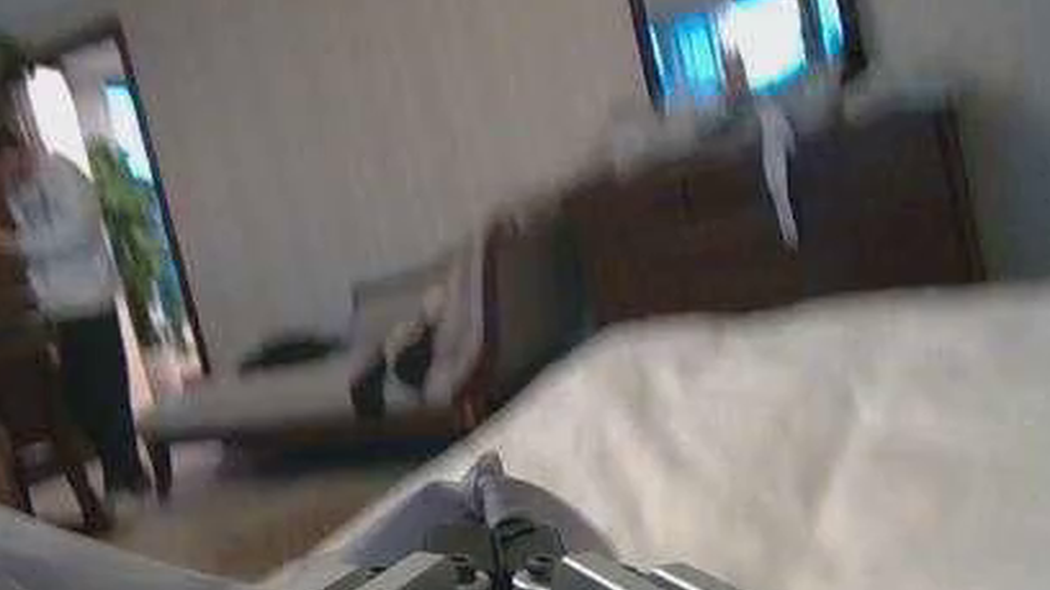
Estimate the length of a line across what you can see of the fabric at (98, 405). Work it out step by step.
Actual size: about 71.1 cm
Edge pixels: (84, 317), (113, 489)
Size in pixels = sqrt((113 - 84)^2 + (489 - 317)^2) = 174 px
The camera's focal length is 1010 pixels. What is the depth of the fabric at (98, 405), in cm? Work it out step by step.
Depth = focal length * actual size / size in pixels = 1010 * 71.1 / 174 = 412.7 cm
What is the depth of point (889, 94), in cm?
281.6
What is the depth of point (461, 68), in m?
3.94
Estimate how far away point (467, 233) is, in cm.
406.8
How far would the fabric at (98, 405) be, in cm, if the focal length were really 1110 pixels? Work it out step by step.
Depth = focal length * actual size / size in pixels = 1110 * 71.1 / 174 = 453.6 cm
